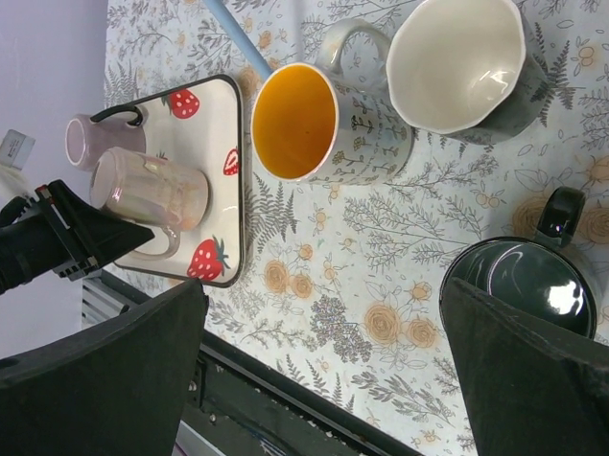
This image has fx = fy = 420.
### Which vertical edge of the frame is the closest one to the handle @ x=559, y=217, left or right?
Right.

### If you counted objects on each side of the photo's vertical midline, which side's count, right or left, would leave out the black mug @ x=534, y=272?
Left.

